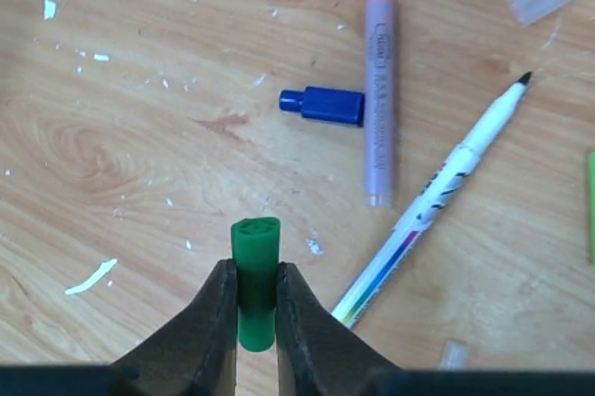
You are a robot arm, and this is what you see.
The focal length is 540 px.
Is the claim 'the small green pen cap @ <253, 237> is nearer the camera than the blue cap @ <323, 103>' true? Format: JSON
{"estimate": "yes"}
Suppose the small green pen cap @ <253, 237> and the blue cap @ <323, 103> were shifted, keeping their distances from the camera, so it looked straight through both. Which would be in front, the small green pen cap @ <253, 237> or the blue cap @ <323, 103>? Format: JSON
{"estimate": "the small green pen cap"}
